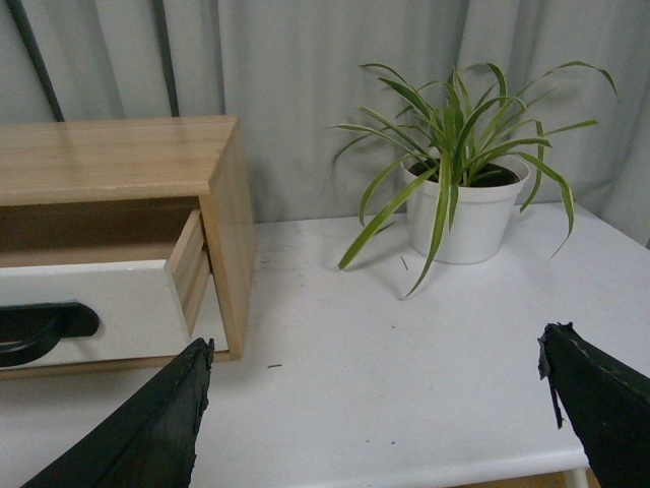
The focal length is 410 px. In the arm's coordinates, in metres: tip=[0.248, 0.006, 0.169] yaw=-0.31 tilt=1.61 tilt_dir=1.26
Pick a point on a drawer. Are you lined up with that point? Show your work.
Drawer: at (112, 300)
Where the gripper would land if lowered vertically: below the picture
Offset right in the picture ≈ -0.153 m
Offset up in the picture ≈ 0.142 m
Picture right, in the arm's axes = (cos(yaw), sin(yaw)) = (cos(-0.31), sin(-0.31)) = (0.952, -0.305)
Picture up, in the arm's axes = (-sin(yaw), cos(yaw)) = (0.305, 0.952)
Move = offset right · picture right + offset up · picture up = -0.153 · (0.952, -0.305) + 0.142 · (0.305, 0.952) = (-0.102, 0.182) m
New position = tip + move = (0.248, 0.006) + (-0.102, 0.182) = (0.146, 0.188) m
Distance to move = √((-0.102)² + 0.182²) = 0.209 m
Lined up (within 0.02 m)? 0.209 ≥ 0.02, so no
